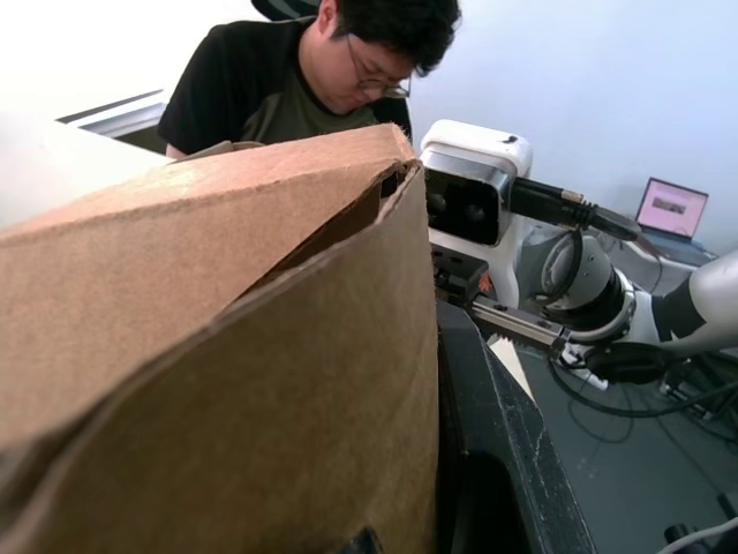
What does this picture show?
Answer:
A cardboard box fills the foreground, with a person in glasses looking down behind it and a robot arm and an open laptop off to the right.
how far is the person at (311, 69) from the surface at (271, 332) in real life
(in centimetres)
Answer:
89
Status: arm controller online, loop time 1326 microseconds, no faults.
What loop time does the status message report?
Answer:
1326 microseconds
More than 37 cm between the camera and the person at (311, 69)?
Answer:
Yes.
